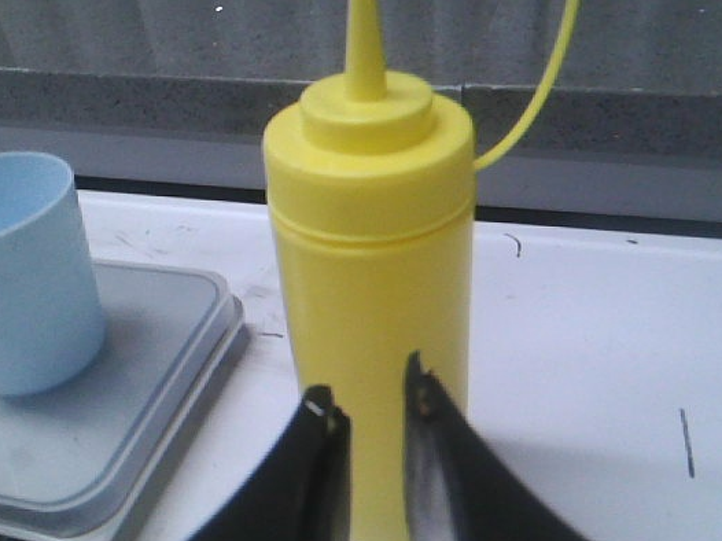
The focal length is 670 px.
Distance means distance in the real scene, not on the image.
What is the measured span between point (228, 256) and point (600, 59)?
0.872ft

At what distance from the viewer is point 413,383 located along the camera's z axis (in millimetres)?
112

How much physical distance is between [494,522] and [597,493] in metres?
0.23

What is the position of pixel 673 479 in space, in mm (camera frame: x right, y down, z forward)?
(128, 85, 282)

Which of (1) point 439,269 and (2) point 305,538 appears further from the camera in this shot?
(1) point 439,269

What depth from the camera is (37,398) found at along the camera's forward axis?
0.964ft

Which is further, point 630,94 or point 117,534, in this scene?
point 630,94

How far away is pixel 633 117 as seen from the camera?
38.5cm

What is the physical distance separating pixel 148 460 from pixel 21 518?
4.9cm

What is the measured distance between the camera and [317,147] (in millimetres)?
192

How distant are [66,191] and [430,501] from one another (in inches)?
8.77

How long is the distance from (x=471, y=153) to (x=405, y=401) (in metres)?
0.11

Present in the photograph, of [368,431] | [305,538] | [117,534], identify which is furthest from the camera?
[117,534]

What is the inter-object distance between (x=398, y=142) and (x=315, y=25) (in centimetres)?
36.9

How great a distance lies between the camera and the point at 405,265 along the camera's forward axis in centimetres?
19.6

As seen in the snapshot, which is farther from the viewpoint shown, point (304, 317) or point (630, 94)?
point (630, 94)

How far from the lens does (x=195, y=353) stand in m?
0.32

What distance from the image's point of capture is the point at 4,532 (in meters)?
0.26

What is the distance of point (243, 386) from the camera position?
13.48 inches

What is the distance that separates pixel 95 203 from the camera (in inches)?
19.80

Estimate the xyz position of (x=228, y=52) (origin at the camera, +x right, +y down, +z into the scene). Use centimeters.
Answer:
(-9.4, -15.4, 47.5)

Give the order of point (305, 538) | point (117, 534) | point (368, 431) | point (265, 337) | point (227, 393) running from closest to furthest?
point (305, 538) → point (368, 431) → point (117, 534) → point (227, 393) → point (265, 337)

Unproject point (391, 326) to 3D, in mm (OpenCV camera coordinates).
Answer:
(9, 17, 205)
